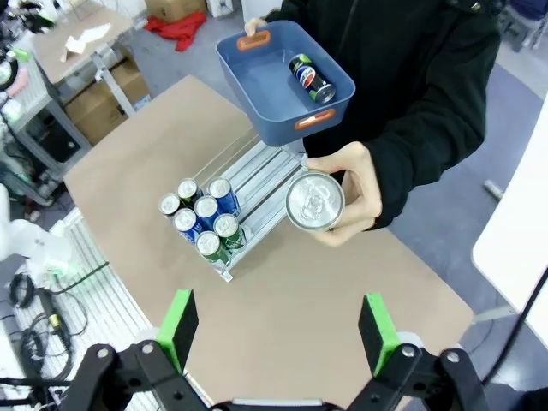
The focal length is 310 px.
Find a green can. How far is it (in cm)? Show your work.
Position in the image: (227, 227)
Endpoints: (220, 239), (239, 226)
Span in pixels = sqrt((239 - 220)^2 + (239 - 226)^2) = 23 px
True span ≈ 4.8 cm
Distance from the camera = focal length * true span / span in pixels = 310 * 4.8 / 23 = 64.7 cm
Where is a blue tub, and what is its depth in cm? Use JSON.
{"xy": [280, 109], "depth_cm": 62.9}
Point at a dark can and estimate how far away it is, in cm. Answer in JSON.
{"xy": [303, 68], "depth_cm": 59.5}
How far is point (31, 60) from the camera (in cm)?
152.9
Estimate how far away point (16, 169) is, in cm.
174.0
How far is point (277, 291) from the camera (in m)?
0.711
